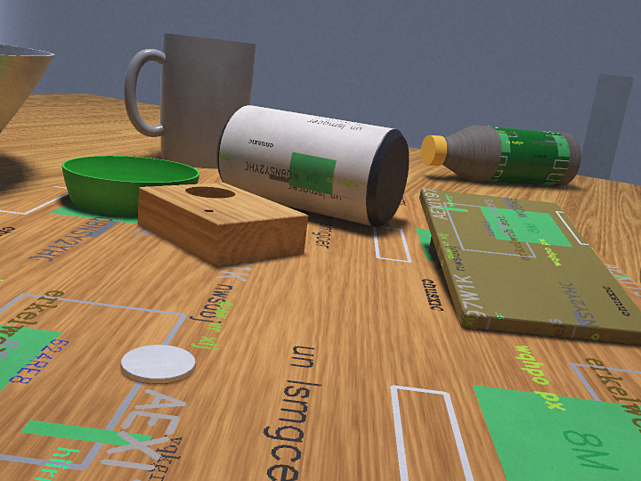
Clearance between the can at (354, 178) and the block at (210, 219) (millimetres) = 32
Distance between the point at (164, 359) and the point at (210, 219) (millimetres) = 114
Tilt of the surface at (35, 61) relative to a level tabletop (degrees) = 64
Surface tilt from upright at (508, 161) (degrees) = 4
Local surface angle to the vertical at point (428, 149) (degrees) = 0
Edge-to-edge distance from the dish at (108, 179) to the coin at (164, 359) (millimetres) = 175
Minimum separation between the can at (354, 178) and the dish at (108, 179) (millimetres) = 17
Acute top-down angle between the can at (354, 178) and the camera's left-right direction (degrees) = 27
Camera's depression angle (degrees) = 16
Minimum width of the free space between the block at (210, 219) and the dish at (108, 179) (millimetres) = 6
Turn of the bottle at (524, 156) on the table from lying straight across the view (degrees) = 19
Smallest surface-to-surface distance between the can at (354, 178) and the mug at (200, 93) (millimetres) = 78
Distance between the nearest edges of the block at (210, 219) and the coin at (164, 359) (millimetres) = 95
